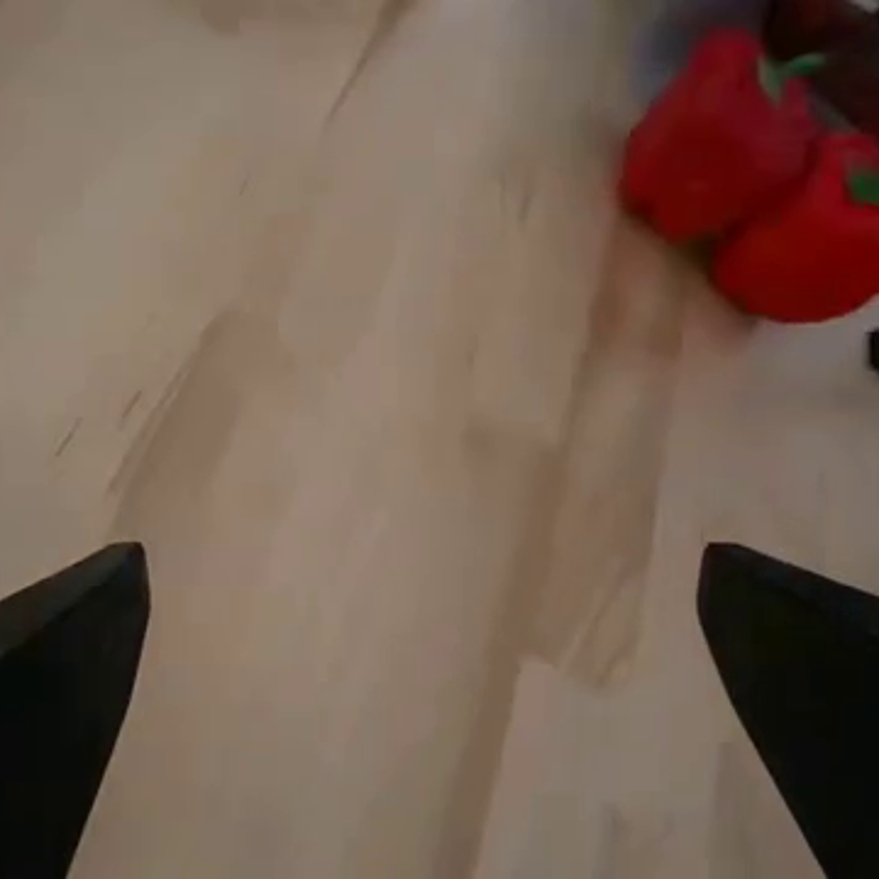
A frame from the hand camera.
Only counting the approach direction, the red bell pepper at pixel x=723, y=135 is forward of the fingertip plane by 251 mm.
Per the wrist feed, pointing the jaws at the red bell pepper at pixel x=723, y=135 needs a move up.
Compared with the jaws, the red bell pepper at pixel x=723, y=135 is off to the right.
